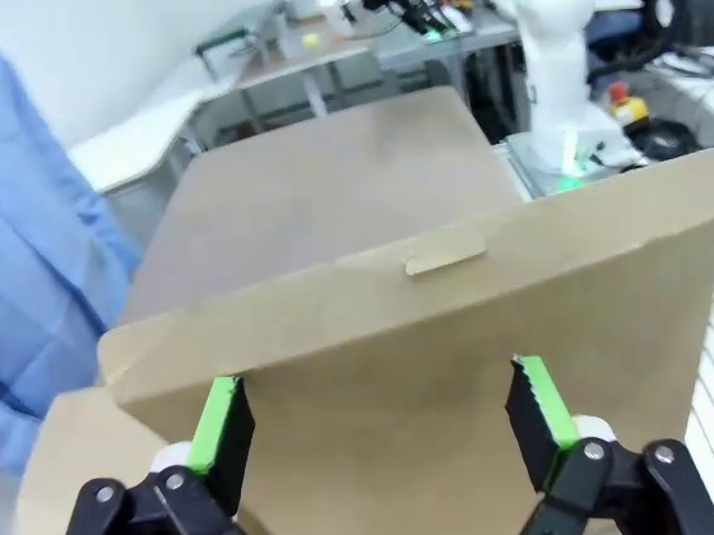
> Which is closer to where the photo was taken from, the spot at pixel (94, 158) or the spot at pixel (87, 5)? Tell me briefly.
The spot at pixel (94, 158), it seems.
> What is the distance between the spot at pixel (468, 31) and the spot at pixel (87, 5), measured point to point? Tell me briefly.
The distance is about 1.98 metres.
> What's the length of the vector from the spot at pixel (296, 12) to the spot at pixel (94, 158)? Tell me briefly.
Approximately 1.95 metres.
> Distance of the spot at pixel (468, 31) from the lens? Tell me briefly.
I'd estimate 1.66 metres.
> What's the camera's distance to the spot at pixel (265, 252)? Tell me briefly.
Around 0.63 metres.
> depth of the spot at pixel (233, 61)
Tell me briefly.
I'd estimate 1.99 metres.
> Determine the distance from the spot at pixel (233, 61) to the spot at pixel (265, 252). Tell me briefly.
About 1.72 metres apart.
